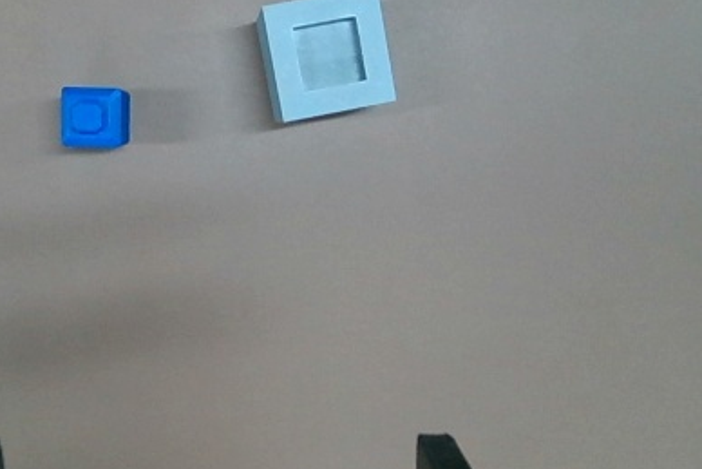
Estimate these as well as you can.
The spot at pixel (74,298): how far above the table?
It's 0.0 centimetres up.

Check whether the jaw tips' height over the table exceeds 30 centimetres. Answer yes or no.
Yes

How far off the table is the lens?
It's 61.9 centimetres up.

